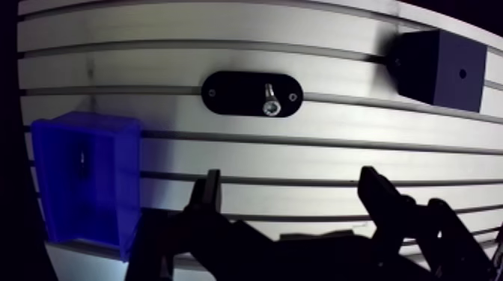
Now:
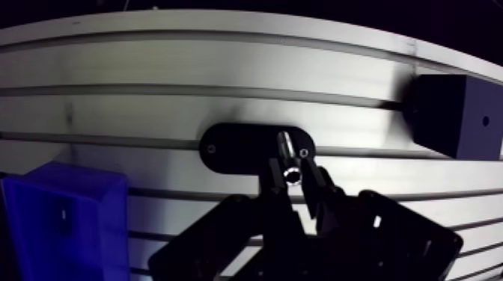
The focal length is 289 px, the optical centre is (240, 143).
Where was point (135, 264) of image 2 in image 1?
[145, 203]
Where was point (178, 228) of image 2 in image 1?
[185, 167]
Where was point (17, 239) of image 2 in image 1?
[41, 178]
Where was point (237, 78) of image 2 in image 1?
[236, 33]
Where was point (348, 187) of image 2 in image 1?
[337, 131]
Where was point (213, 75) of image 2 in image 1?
[215, 30]
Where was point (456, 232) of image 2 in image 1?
[445, 187]
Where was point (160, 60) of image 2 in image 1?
[170, 19]
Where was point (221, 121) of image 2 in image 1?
[220, 69]
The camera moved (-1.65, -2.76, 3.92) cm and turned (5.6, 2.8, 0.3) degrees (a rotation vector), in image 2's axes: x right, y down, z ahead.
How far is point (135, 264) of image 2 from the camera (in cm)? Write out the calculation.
Same point in image 1: (145, 203)
Lens distortion: too large to triangulate
Estimated depth ≈ 28.8 cm
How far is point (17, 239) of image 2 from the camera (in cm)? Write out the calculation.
Same point in image 1: (41, 178)
Lens distortion: too large to triangulate
Estimated depth ≈ 19.6 cm
